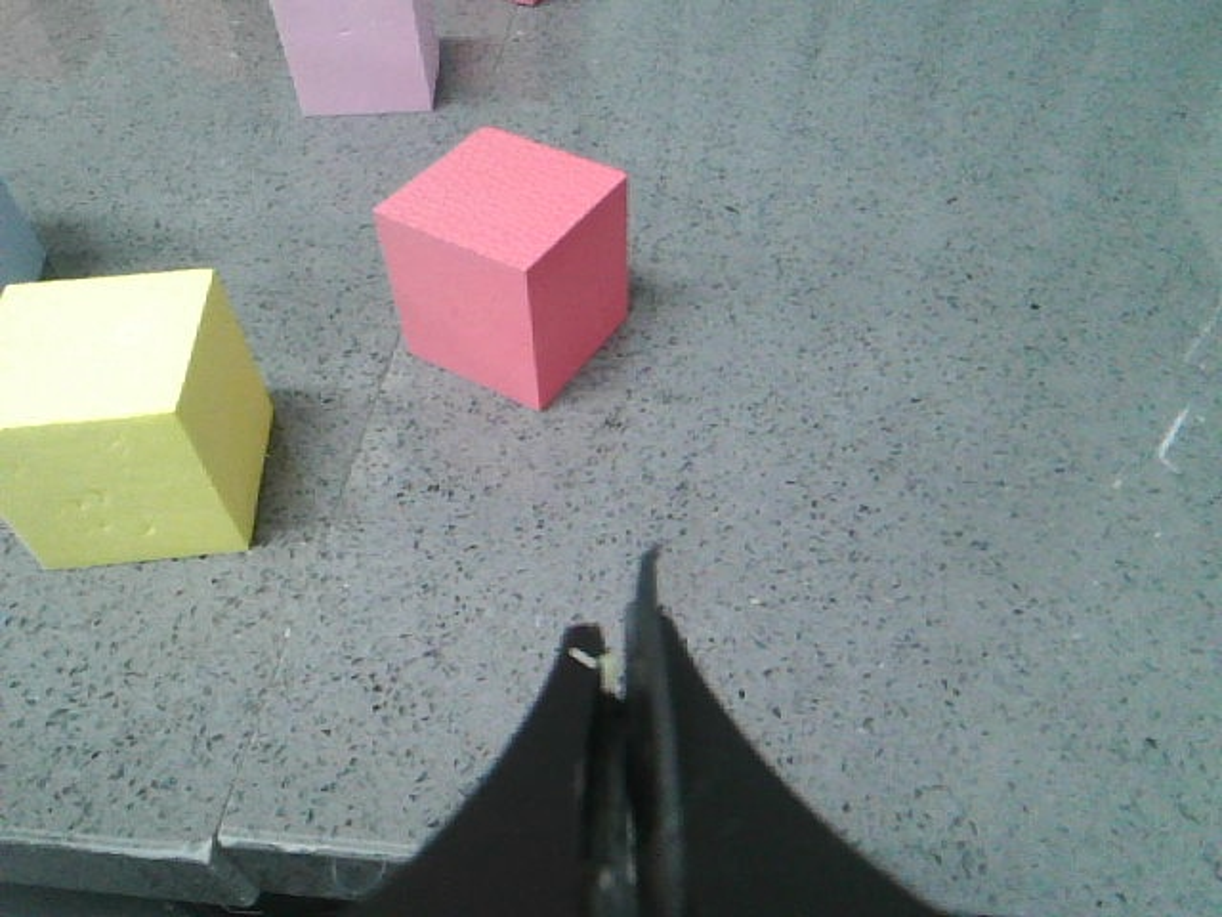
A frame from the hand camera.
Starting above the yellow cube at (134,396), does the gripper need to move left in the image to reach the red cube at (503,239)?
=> No.
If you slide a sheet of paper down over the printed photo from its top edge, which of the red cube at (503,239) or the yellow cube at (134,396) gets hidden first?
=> The red cube.
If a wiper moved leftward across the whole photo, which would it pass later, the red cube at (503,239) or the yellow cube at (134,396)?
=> The yellow cube.
